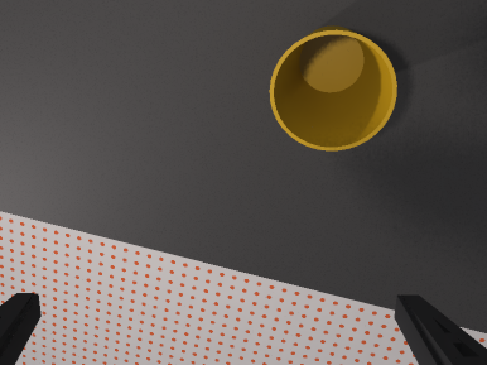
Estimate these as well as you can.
The left/right gap between the gripper fingers and the cup measures 10.3 cm to the right.
Along the camera's viewing axis, the cup is 45.7 cm out.
